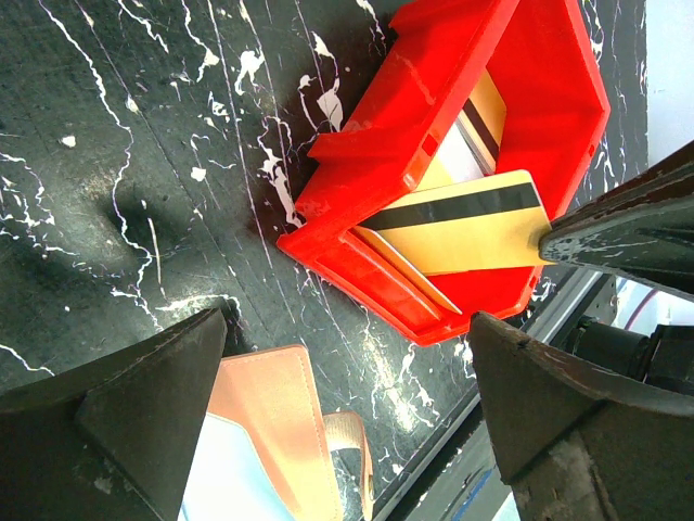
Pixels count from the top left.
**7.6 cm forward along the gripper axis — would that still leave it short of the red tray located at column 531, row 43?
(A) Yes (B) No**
A

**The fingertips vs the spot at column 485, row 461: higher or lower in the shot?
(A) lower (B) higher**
B

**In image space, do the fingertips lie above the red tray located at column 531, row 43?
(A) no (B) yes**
A

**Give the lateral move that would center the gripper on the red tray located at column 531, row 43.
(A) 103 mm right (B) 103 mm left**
A

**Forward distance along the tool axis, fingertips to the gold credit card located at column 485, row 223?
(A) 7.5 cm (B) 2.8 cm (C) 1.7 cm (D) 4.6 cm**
D

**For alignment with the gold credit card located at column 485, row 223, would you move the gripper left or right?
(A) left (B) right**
B

